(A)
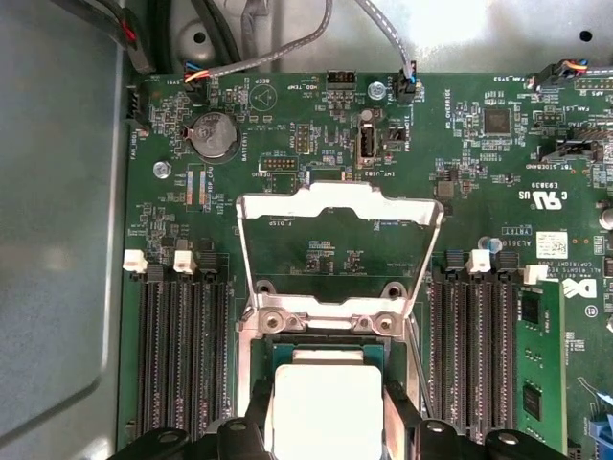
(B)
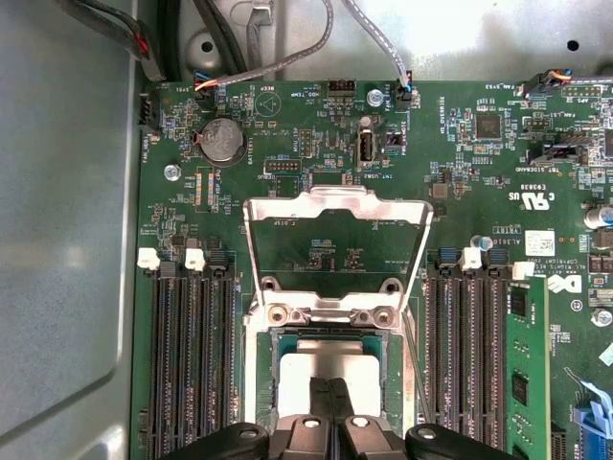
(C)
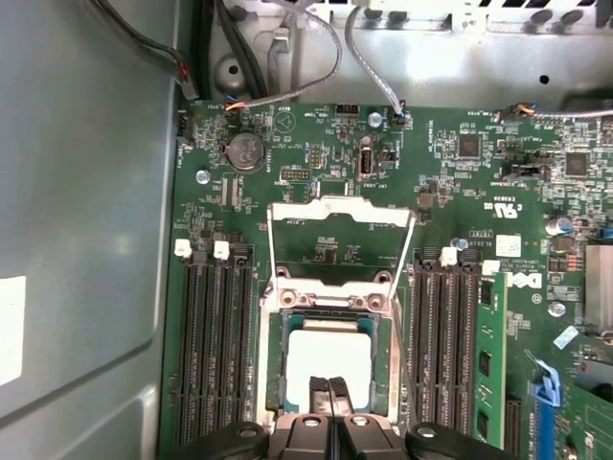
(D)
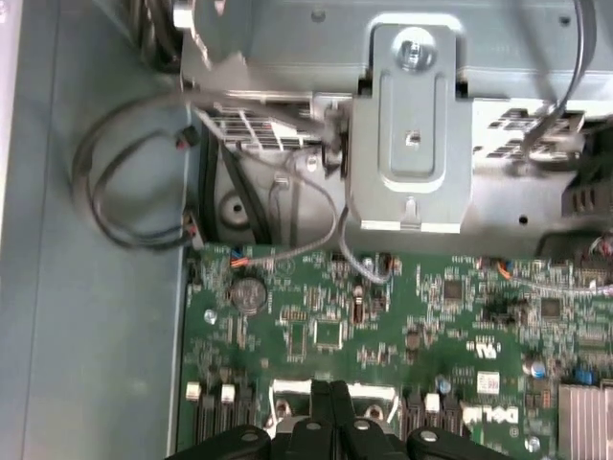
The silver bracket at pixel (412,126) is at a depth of 6.0 in.
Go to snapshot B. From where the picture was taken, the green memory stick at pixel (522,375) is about 5.9 in away.
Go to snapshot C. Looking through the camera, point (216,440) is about 3.6 in away.
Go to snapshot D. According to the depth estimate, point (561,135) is 7.4 in from the camera.
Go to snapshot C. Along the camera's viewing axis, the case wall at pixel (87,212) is 5.5 in out.
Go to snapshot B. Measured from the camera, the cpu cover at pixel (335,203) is 4.8 in away.
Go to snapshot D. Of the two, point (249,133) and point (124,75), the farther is point (249,133).
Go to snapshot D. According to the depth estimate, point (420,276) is 9.0 in from the camera.
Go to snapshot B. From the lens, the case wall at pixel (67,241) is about 5.2 in away.
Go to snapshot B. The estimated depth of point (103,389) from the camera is 6.1 in.
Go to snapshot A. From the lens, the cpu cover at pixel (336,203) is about 6.4 in away.
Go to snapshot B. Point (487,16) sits 7.5 in from the camera.
